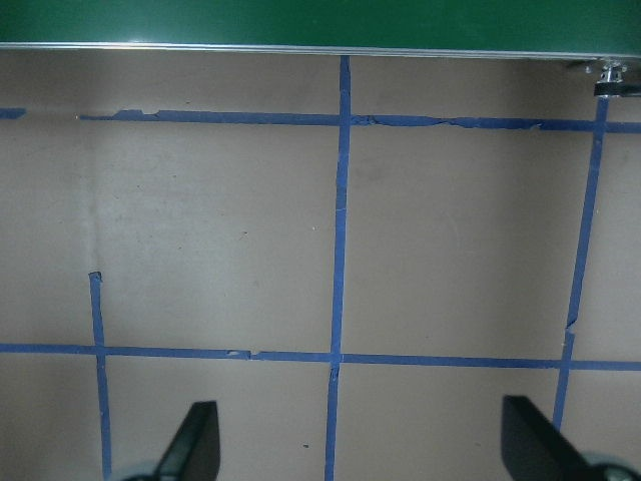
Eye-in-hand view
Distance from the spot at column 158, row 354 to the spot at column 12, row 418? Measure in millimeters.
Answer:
Looks like 185 millimeters.
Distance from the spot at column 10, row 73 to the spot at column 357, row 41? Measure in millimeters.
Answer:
Looks like 330 millimeters.
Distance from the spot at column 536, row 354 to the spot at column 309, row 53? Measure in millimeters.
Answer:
Looks like 371 millimeters.
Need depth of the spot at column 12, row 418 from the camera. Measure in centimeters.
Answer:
Close to 50.5 centimeters.
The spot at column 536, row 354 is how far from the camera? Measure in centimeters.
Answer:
That's 48.0 centimeters.
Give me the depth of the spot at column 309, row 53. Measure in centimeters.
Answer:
36.1 centimeters.
